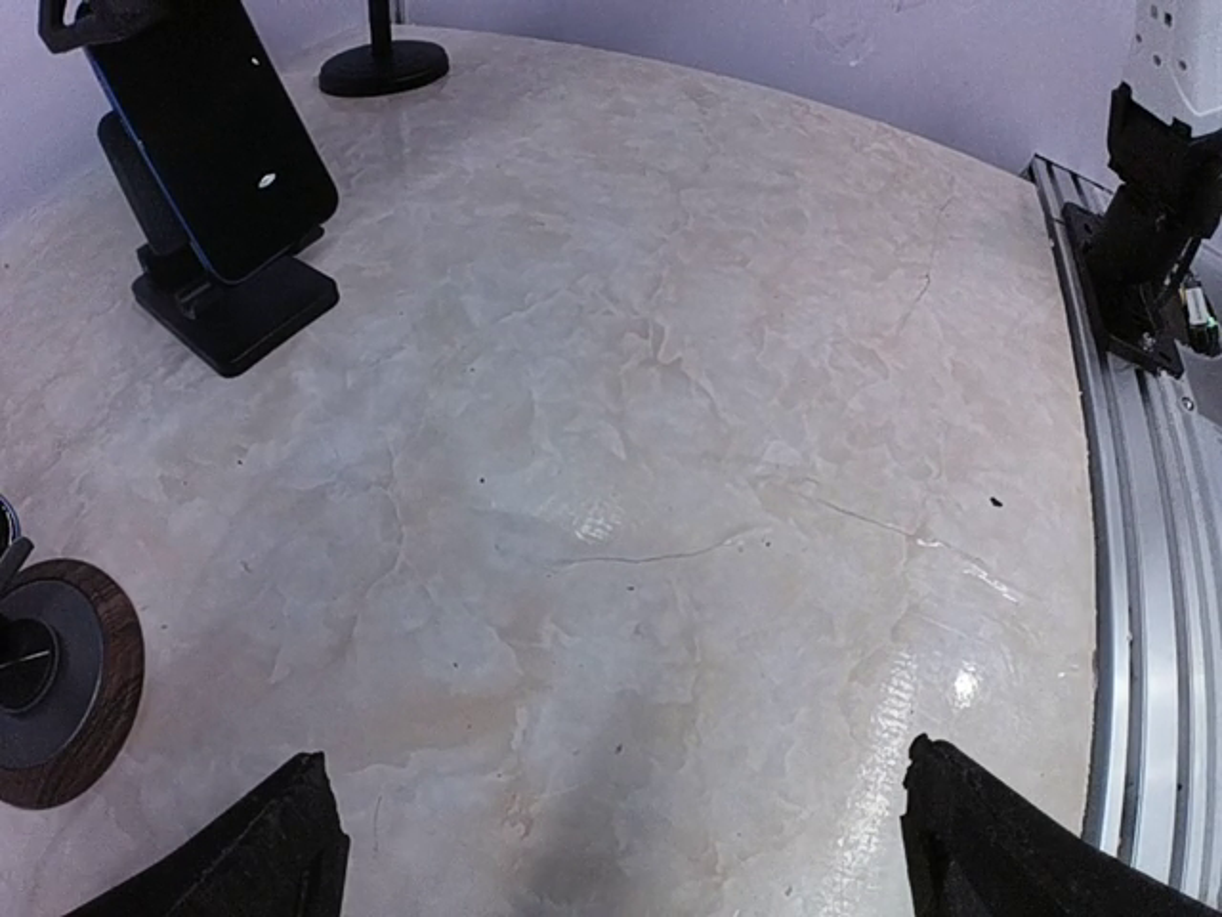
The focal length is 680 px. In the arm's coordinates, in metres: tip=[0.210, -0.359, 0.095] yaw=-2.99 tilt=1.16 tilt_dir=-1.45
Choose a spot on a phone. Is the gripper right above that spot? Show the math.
Phone: pixel (207, 134)
Going straight down, the gripper lands at: (598, 856)
Error right in the picture: about -0.163 m
Error up in the picture: about 0.219 m
Picture right, in the arm's axes = (cos(yaw), sin(yaw)) = (cos(-2.99), sin(-2.99)) = (-0.989, -0.151)
Picture up, in the arm's axes = (-sin(yaw), cos(yaw)) = (0.151, -0.989)
Move = error right * picture right + error up * picture up = -0.163 * (-0.989, -0.151) + 0.219 * (0.151, -0.989) = (0.194, -0.192) m
Goal = tip + move = (0.210, -0.359) + (0.194, -0.192) = (0.404, -0.551) m
Length of the move = sqrt(0.194^2 + (-0.192)^2) = 0.273 m
Lined up (within 0.02 m)? 0.273 >= 0.02, so no
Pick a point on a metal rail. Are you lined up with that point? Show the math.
Metal rail: pixel (1146, 480)
Going straight down, the gripper lands at: (598, 856)
Error right in the picture: about 0.272 m
Error up in the picture: about 0.137 m
Picture right, in the arm's axes = (cos(yaw), sin(yaw)) = (cos(-2.99), sin(-2.99)) = (-0.989, -0.151)
Picture up, in the arm's axes = (-sin(yaw), cos(yaw)) = (0.151, -0.989)
Move = error right * picture right + error up * picture up = 0.272 * (-0.989, -0.151) + 0.137 * (0.151, -0.989) = (-0.248, -0.177) m
Goal = tip + move = (0.210, -0.359) + (-0.248, -0.177) = (-0.038, -0.536) m
Length of the move = sqrt((-0.248)^2 + (-0.177)^2) = 0.305 m
Lined up (within 0.02 m)? 0.305 >= 0.02, so no
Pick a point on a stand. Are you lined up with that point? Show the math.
Stand: pixel (239, 308)
Going straight down, the gripper lands at: (598, 856)
Error right in the picture: about -0.170 m
Error up in the picture: about 0.214 m
Picture right, in the arm's axes = (cos(yaw), sin(yaw)) = (cos(-2.99), sin(-2.99)) = (-0.989, -0.151)
Picture up, in the arm's axes = (-sin(yaw), cos(yaw)) = (0.151, -0.989)
Move = error right * picture right + error up * picture up = -0.170 * (-0.989, -0.151) + 0.214 * (0.151, -0.989) = (0.200, -0.186) m
Goal = tip + move = (0.210, -0.359) + (0.200, -0.186) = (0.410, -0.545) m
Length of the move = sqrt(0.200^2 + (-0.186)^2) = 0.273 m
Lined up (within 0.02 m)? 0.273 >= 0.02, so no
